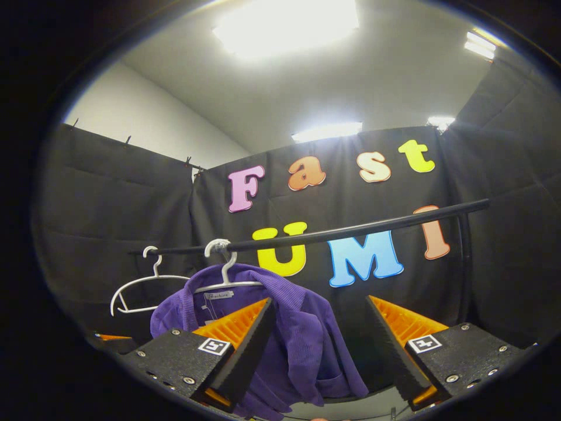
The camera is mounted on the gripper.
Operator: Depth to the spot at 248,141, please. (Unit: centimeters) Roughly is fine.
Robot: ~323 centimeters
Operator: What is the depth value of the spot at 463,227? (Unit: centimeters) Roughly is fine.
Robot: ~58 centimeters
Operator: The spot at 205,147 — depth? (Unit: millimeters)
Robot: ~2459 millimeters
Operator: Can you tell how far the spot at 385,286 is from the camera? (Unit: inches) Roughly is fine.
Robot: ~27 inches
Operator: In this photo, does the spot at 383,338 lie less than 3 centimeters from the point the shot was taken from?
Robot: No
